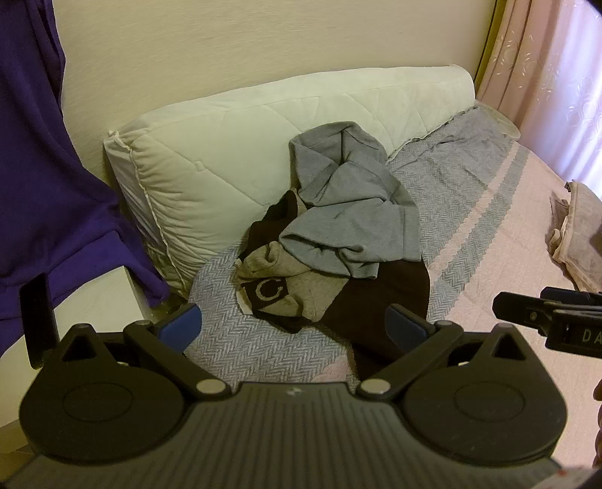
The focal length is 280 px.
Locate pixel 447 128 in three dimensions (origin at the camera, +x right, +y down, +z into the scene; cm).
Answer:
(57.2, -43.5, 88.6)

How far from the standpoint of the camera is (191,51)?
17.04 inches

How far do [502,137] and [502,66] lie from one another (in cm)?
71.6

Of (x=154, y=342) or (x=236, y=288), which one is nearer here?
(x=154, y=342)

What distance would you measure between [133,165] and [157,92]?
168 millimetres

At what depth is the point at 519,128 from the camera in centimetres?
133.4

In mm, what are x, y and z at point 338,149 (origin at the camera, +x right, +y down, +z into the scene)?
(92, -206, 589)

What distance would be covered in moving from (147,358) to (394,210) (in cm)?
56.0

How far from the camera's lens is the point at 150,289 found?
19.71 inches

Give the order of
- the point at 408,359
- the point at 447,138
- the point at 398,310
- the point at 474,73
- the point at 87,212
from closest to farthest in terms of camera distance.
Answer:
1. the point at 408,359
2. the point at 398,310
3. the point at 87,212
4. the point at 447,138
5. the point at 474,73

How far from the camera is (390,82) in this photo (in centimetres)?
66.6

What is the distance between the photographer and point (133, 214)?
0.543 metres

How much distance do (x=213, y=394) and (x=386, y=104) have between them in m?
0.768

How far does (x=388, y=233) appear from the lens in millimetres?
526

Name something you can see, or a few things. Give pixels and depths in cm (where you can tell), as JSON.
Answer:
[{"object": "folded beige cloth", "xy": [575, 233]}, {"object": "white ledge", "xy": [105, 296], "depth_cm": 35.6}, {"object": "purple garment", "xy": [49, 169]}, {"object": "dark brown garment", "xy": [383, 301]}, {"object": "crumpled grey garment", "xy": [349, 203], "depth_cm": 54.2}, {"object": "white quilted pillow", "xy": [225, 150], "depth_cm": 45.3}]

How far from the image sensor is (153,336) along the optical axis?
0.083 meters

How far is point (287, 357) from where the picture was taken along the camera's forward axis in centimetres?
43.7

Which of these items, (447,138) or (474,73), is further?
(474,73)
